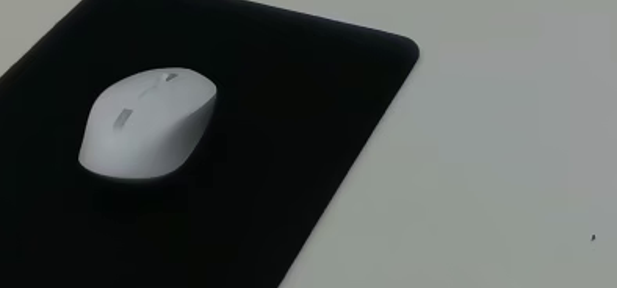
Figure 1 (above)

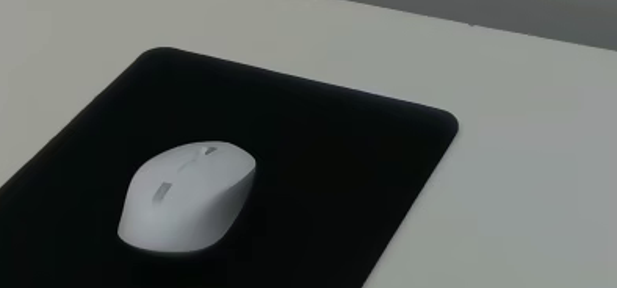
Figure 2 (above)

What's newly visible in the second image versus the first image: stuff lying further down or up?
up
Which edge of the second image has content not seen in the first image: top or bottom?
top
